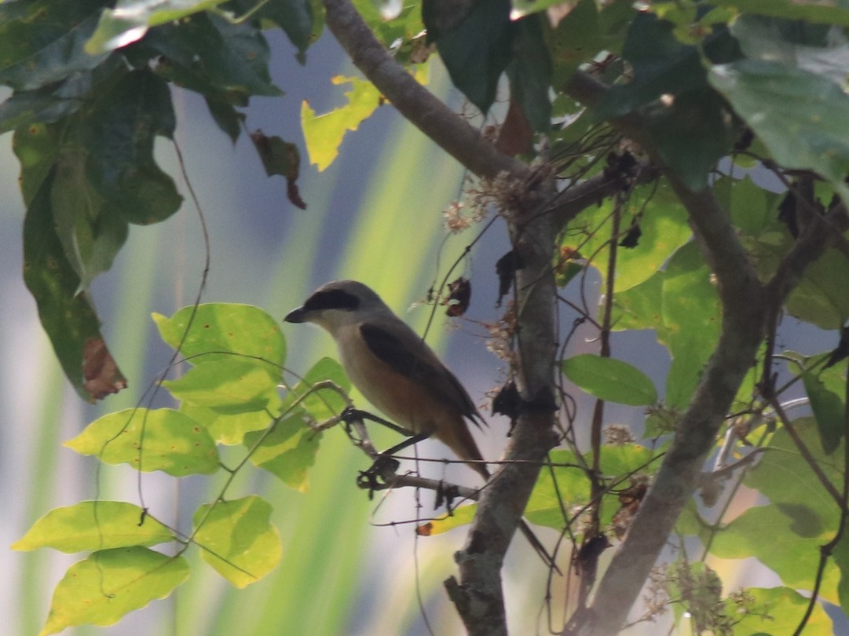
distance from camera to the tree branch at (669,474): 37.7 in
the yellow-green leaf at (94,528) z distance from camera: 39.8 in
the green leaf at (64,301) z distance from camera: 37.3 in
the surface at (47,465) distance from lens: 57.9 in
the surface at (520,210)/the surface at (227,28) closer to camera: the surface at (227,28)
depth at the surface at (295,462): 43.1 in
